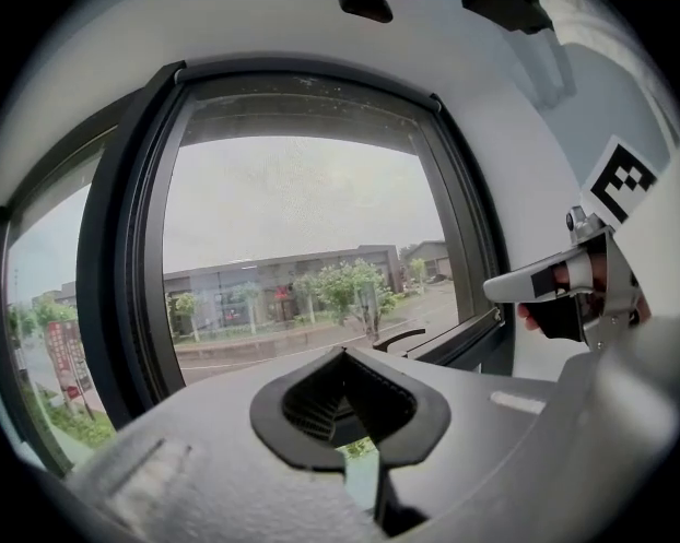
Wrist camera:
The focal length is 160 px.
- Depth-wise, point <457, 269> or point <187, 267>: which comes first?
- Going with point <187, 267>.
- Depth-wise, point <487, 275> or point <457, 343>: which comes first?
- Going with point <457, 343>.
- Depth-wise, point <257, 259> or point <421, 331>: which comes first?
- Going with point <257, 259>.
